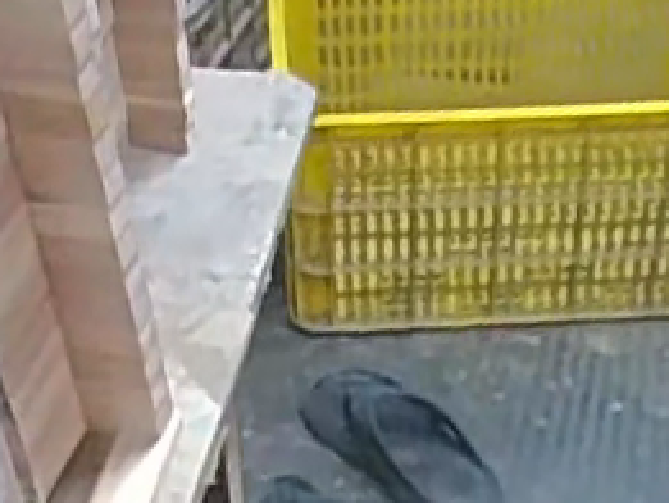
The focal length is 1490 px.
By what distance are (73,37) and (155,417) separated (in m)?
0.21

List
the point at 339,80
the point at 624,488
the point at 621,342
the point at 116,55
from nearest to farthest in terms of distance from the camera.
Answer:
1. the point at 116,55
2. the point at 624,488
3. the point at 621,342
4. the point at 339,80

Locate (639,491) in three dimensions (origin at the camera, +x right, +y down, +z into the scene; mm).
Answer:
(326, 256, 1579)

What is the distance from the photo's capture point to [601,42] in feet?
6.50

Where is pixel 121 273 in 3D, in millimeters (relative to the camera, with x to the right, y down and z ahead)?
(-94, 10, 664)

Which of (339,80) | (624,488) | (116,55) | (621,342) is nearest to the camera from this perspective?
(116,55)

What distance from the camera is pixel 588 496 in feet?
5.17

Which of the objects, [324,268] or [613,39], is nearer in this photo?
[324,268]

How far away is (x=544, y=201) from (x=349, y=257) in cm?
23.1

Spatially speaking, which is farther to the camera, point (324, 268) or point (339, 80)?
point (339, 80)

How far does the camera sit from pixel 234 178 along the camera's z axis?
0.92 meters

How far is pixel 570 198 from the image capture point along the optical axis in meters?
1.68

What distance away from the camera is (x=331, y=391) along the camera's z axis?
162.9 cm

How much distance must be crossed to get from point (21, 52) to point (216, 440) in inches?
8.99

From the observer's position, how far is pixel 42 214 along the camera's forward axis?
646 mm

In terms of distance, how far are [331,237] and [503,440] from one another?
0.30 meters

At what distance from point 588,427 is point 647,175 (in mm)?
287

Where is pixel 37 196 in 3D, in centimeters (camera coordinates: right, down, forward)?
(-12.7, -2.3, 64.3)

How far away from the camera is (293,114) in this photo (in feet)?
3.16

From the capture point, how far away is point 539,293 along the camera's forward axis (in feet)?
5.80

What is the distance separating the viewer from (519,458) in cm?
161.5

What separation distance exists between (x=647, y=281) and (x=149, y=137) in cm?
96.6

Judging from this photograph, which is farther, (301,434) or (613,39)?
(613,39)
